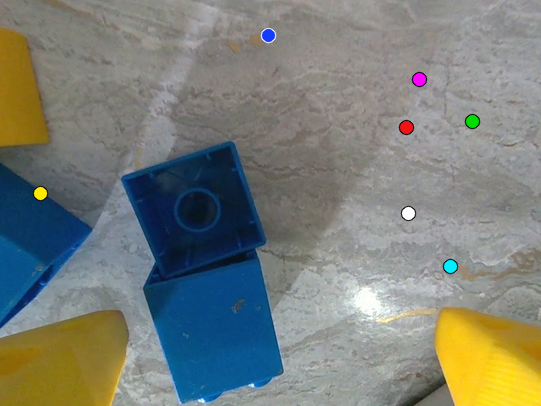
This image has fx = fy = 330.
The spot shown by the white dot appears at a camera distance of 0.13m.
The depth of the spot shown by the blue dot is 0.11m.
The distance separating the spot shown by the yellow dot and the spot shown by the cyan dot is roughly 0.16m.
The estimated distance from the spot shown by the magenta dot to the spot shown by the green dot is 0.03m.
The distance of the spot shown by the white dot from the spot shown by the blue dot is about 0.08m.
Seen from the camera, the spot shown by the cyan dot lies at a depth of 0.14m.
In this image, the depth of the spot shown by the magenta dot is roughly 0.12m.
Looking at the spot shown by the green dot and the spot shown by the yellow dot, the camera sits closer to the spot shown by the yellow dot.
